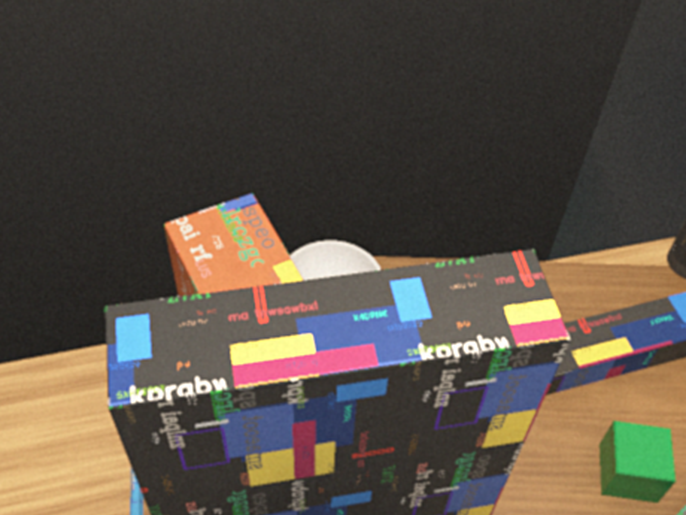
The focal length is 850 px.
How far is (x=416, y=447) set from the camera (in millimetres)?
447

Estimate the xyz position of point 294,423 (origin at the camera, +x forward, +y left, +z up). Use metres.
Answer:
(0.400, 0.023, -0.078)

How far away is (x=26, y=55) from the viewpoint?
2.955 ft

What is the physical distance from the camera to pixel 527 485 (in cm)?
66.7

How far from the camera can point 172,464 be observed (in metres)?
0.41

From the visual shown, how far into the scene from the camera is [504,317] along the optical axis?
39.2 centimetres

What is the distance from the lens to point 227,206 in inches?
23.98

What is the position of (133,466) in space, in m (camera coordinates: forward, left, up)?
(0.403, 0.099, -0.099)

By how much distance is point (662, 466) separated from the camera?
633 mm

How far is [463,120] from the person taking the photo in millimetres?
1139

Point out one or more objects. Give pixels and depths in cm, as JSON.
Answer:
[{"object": "box", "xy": [647, 336], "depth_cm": 71.4}]
